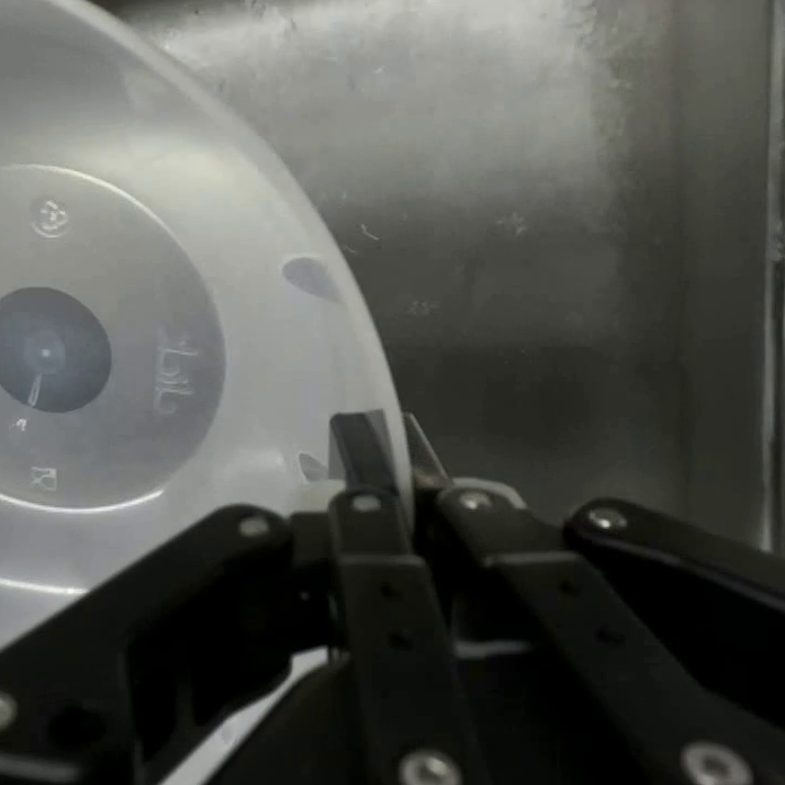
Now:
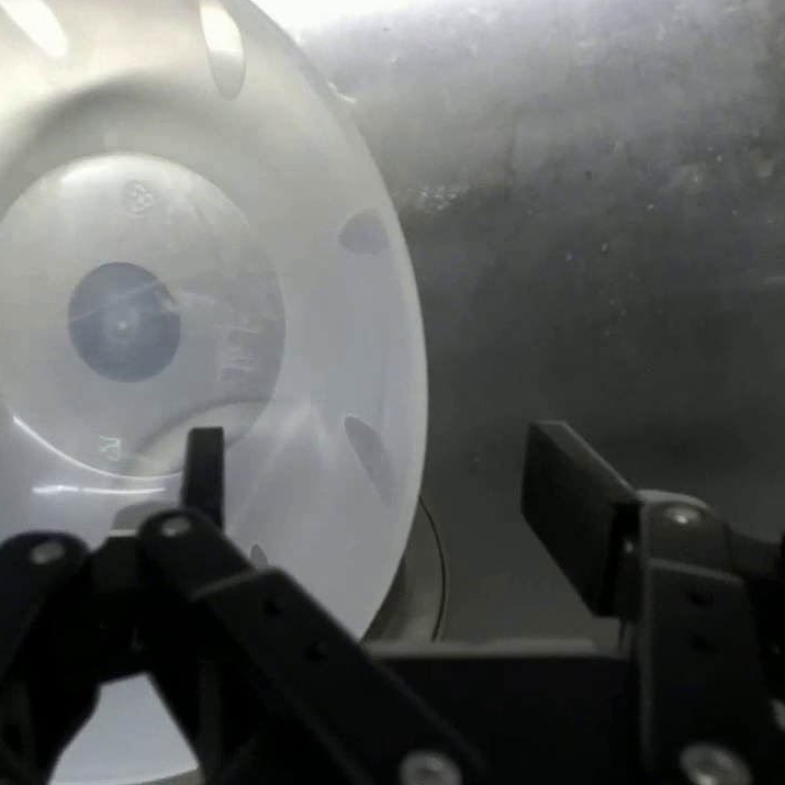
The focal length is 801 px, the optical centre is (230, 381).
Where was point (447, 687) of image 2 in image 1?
on the gripper
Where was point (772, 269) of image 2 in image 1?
[617, 380]
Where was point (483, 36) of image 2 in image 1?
[461, 213]
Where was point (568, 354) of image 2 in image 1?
[493, 412]
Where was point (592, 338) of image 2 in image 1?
[508, 405]
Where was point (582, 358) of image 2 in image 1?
[501, 416]
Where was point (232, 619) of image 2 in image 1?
on the gripper
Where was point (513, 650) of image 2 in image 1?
on the gripper
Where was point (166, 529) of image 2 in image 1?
on the gripper
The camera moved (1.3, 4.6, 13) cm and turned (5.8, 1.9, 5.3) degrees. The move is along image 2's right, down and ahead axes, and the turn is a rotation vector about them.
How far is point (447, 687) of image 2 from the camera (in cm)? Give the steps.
Match in image 1: it moves with the camera, so can't triangulate
Estimated depth ≈ 8.8 cm
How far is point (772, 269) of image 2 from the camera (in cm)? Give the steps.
Match in image 1: (617, 380)
Lens distortion: small
With the camera's turn undone = (617, 380) rotated by (-5.8, -1.9, -5.3) degrees = (588, 426)
Shift in x = 588 - 772 = -184 px
Pixels from centre = 588 - 230 = 358 px
Depth = (focal length × move right - pixels from centre × move ahead) / shift = (801 × 1.3 - 358 × 13) / (-184) = (1041.3 - 4654) / (-184) = -3612.7 / (-184) = 19.6 cm
